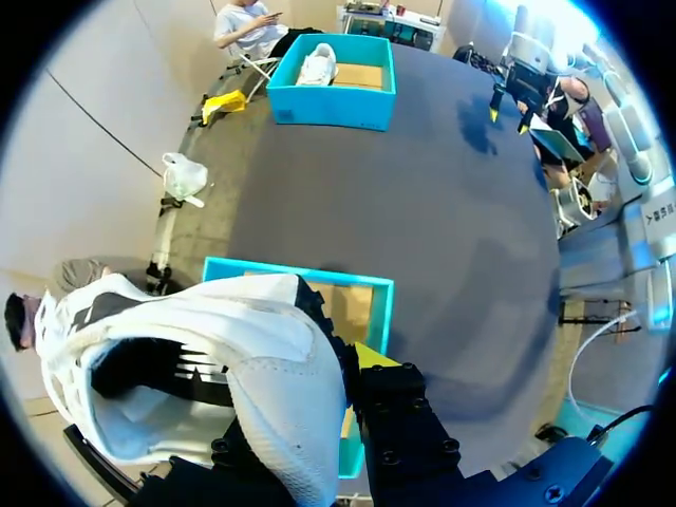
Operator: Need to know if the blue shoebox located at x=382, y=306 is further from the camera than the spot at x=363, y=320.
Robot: No.
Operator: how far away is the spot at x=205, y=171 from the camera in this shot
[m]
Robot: 1.35 m.
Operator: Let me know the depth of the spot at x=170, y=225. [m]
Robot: 1.30 m, roughly.
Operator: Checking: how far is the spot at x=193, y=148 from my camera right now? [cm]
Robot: Depth: 142 cm.
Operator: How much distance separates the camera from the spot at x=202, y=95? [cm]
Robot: Maybe 142 cm.
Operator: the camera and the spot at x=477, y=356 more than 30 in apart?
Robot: No.
